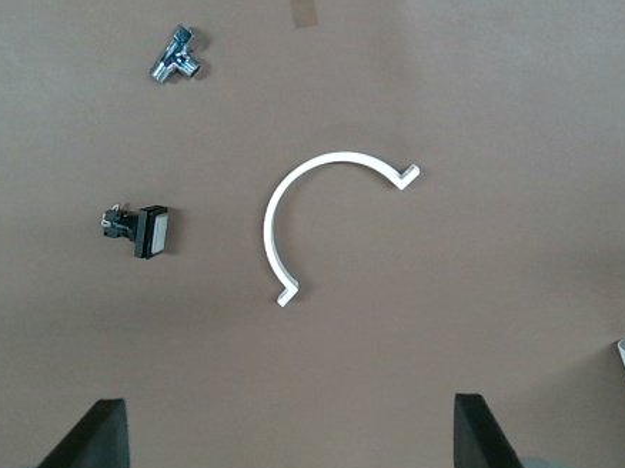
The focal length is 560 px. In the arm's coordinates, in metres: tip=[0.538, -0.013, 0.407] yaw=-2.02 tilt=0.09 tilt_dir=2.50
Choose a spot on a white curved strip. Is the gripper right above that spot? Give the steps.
White curved strip: pixel (334, 157)
Where the gripper would land: (325, 190)
Error right in the picture ≈ 0.010 m
Error up in the picture ≈ 0.034 m
Picture right, in the arm's axes = (cos(yaw), sin(yaw)) = (cos(-2.02), sin(-2.02)) = (-0.434, -0.901)
Picture up, in the arm's axes = (-sin(yaw), cos(yaw)) = (0.901, -0.434)
Move = error right × picture right + error up × picture up = 0.010 × (-0.434, -0.901) + 0.034 × (0.901, -0.434) = (0.026, -0.024) m
Goal = tip + move = (0.538, -0.013) + (0.026, -0.024) = (0.564, -0.037) m
Length of the move = √(0.026² + (-0.024)²) = 0.035 m
Lined up (within 0.02 m)? 0.035 ≥ 0.02, so no
